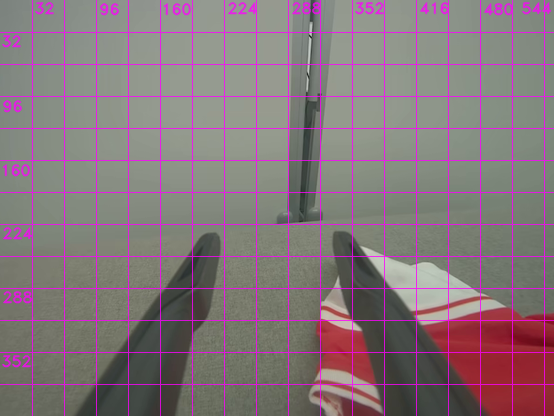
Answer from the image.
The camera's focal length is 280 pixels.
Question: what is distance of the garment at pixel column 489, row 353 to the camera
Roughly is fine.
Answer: ~0.17 metres

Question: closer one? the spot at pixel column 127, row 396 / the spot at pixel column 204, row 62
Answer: The spot at pixel column 127, row 396

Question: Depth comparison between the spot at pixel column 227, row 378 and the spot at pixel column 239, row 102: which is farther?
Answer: The spot at pixel column 239, row 102

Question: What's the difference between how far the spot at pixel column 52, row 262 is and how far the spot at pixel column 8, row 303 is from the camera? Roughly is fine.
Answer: ~0.06 metres

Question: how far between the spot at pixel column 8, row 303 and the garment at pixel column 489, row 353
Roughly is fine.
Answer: ~0.40 metres

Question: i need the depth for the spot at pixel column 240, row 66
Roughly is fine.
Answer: ~0.54 metres

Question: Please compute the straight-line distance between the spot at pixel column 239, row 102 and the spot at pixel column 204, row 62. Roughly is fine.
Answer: ~0.09 metres

